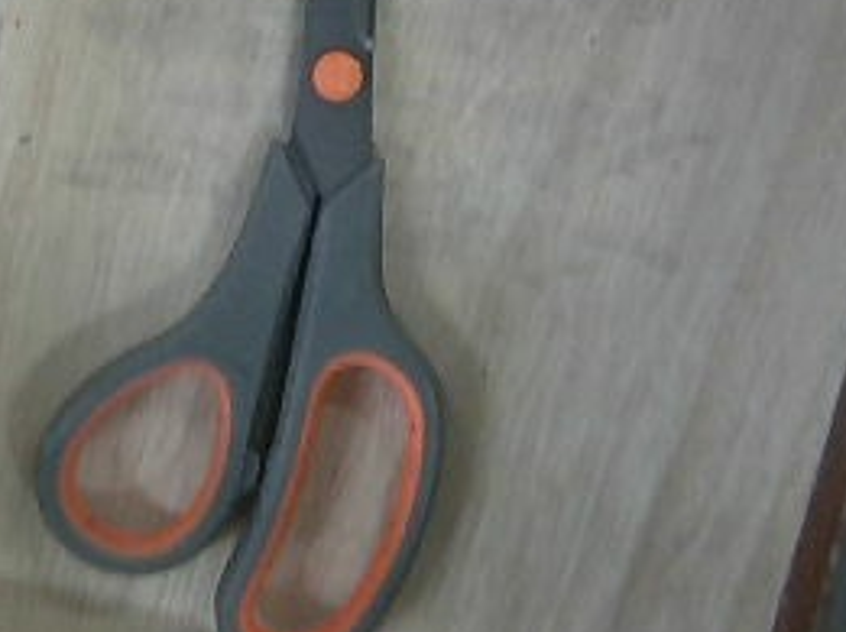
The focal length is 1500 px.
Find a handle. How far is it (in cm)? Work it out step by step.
Position in the image: (322, 562)
Edges: (284, 405), (440, 446)
Size in pixels = √((440 − 284)² + (446 − 405)²) = 161 px
Real size ≈ 3.1 cm
Depth = focal length × real size / size in pixels = 1500 × 3.1 / 161 = 28.9 cm
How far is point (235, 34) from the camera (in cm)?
28.7
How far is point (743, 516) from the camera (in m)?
0.290
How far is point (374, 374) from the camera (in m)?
0.284
